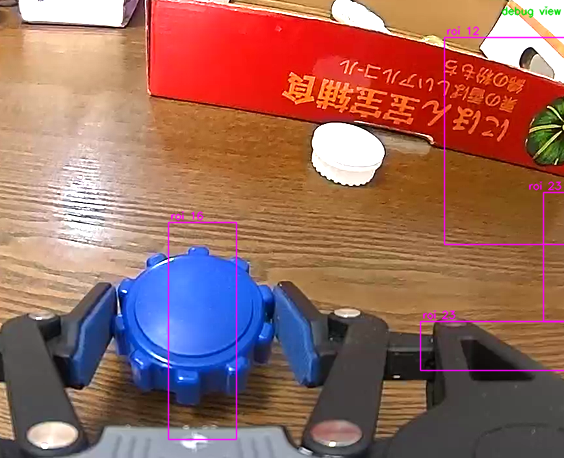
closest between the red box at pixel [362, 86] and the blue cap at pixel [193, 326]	The blue cap
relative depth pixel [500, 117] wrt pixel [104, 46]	-4.8cm
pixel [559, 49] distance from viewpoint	35.2cm
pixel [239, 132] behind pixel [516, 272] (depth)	4.4cm
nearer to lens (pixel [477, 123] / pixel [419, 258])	Pixel [419, 258]
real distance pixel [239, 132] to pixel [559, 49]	29.4cm
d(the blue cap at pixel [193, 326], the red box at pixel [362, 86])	20.2cm
